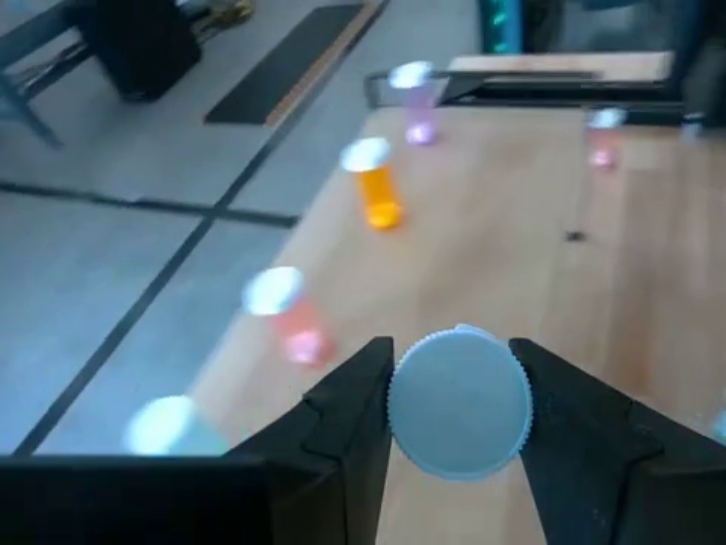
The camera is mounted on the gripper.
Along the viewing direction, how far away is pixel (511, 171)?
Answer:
about 35.9 centimeters
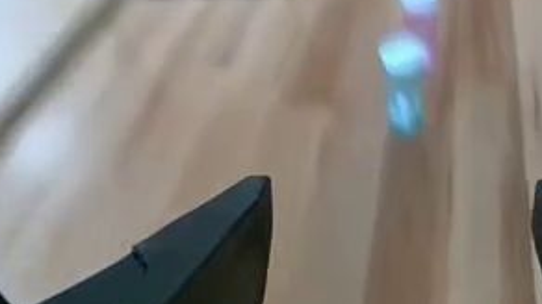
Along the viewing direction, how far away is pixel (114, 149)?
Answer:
about 44.7 centimeters
